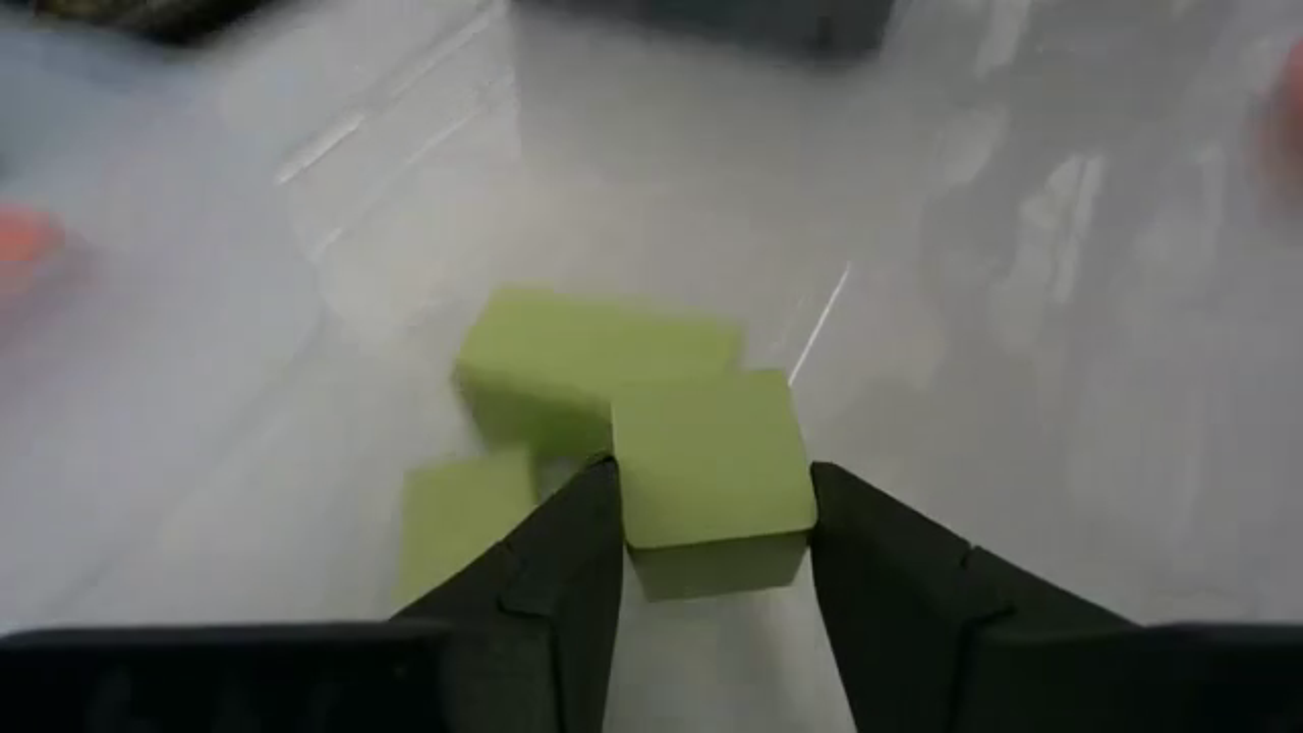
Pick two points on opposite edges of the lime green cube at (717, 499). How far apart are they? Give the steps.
Physical span: about 3.7 cm
Opposite edges: (702, 381), (729, 591)
Apparent span = sqrt((729 - 702)^2 + (591 - 381)^2) = 212 px
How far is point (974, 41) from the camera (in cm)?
26.6
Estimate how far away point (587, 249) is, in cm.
20.5
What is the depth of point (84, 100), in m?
0.270
